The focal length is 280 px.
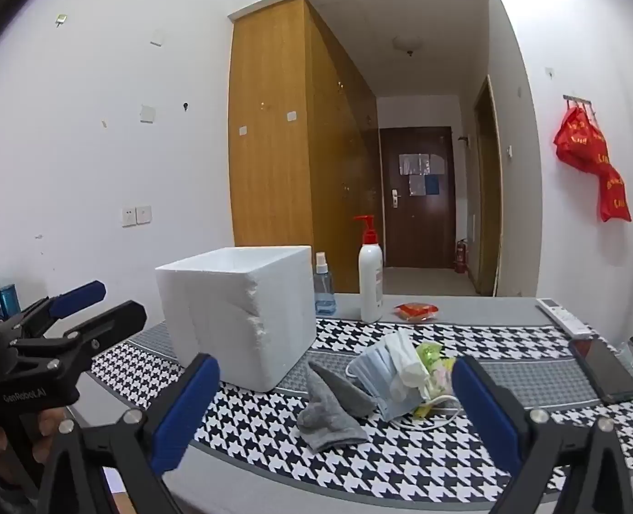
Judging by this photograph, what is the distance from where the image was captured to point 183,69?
1275mm

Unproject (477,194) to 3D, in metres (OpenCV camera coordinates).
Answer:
(1.784, -0.736, 2.722)

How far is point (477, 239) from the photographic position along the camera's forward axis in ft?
9.251

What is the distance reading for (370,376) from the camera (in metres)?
0.298

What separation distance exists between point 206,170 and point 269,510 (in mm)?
1739

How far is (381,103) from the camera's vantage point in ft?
11.979

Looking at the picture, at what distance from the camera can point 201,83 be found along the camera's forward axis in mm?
1430

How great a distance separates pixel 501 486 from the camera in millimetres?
135

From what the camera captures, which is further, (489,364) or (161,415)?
(489,364)

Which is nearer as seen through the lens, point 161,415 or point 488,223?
point 161,415

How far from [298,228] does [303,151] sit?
46.9cm

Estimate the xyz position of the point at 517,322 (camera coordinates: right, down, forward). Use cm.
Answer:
(38.9, 12.1, 43.0)

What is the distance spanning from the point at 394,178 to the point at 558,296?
120.54 inches

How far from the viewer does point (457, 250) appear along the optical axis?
138.84 inches

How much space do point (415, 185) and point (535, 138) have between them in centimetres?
273.1

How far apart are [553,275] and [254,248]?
144.8 cm

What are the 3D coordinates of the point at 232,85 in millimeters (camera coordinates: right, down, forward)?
(-612, -1227, 1664)

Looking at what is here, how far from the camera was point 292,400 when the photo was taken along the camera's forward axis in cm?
31.0

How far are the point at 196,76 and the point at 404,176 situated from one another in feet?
10.183

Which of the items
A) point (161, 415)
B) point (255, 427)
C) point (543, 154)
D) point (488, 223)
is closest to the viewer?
point (161, 415)

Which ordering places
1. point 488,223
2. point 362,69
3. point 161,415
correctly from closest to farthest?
point 161,415 → point 488,223 → point 362,69

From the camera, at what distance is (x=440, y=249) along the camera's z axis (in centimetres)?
373.6

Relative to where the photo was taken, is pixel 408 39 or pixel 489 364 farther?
pixel 408 39
